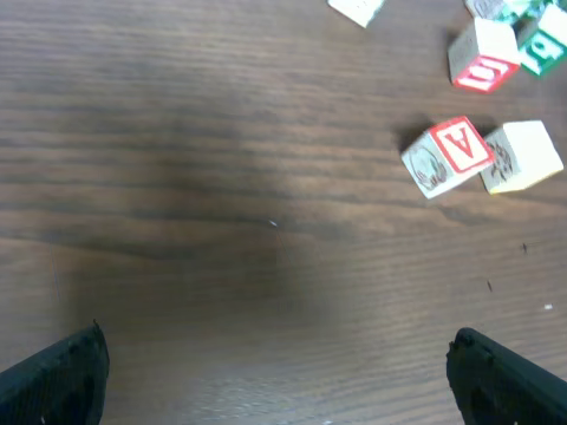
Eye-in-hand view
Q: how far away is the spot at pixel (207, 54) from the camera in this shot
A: ~22.4 centimeters
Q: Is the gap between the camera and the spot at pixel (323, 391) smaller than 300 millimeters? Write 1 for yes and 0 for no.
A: 1
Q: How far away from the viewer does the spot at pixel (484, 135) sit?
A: ~25.4 centimeters
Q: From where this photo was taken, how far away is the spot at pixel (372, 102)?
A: ~24.0 centimeters
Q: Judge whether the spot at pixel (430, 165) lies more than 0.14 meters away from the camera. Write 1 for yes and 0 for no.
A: 1
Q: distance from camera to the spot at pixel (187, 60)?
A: ~22.0 centimeters
